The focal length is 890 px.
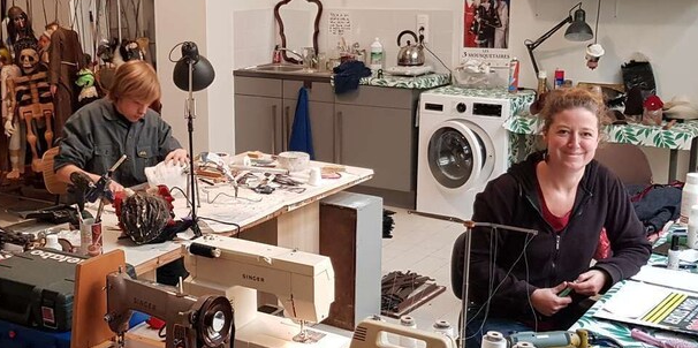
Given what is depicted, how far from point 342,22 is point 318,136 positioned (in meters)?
0.98

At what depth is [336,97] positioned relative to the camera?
6.23m

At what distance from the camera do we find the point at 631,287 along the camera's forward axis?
268 centimetres

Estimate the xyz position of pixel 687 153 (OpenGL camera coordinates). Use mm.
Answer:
(2053, 125, -5619)

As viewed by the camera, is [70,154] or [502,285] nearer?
[502,285]

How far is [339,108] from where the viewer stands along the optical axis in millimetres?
6241

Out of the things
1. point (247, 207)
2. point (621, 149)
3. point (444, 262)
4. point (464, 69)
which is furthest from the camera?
point (464, 69)

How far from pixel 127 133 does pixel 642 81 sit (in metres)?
3.28

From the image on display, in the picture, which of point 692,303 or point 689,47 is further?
point 689,47

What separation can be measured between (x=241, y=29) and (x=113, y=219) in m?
3.31

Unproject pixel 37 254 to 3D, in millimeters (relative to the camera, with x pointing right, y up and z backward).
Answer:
(-977, -252, -2726)

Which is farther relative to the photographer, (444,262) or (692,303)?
(444,262)

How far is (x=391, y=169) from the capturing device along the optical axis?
622 centimetres

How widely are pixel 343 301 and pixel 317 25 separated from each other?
3.23m

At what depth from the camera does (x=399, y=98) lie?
6.05 meters

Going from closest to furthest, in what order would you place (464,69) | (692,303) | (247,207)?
(692,303) < (247,207) < (464,69)

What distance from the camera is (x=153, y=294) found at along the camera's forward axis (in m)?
2.01

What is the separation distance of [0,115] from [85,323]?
3982 mm

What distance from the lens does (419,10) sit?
645 cm

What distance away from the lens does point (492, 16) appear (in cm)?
619

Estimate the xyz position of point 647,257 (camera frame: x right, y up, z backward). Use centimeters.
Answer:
(96, -27, -296)

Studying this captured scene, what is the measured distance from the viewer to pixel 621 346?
2.21m

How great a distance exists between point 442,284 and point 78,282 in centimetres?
296
